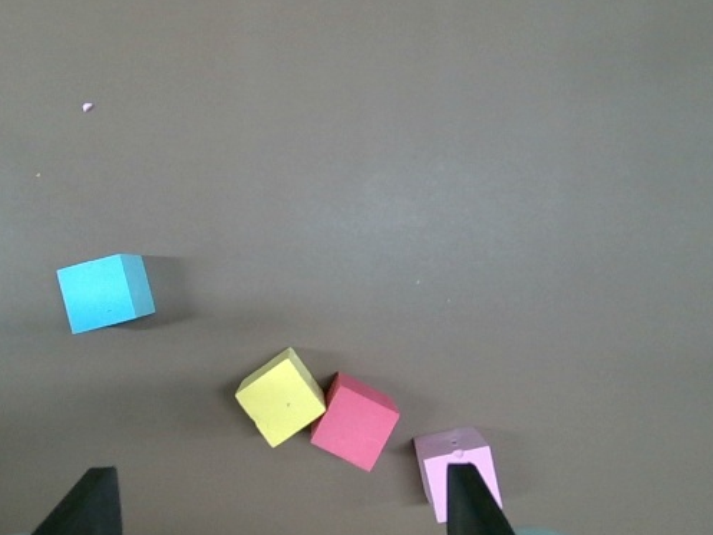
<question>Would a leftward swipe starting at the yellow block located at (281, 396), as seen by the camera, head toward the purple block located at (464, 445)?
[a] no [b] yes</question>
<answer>a</answer>
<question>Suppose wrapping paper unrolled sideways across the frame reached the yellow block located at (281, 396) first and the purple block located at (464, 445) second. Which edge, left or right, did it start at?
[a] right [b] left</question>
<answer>b</answer>
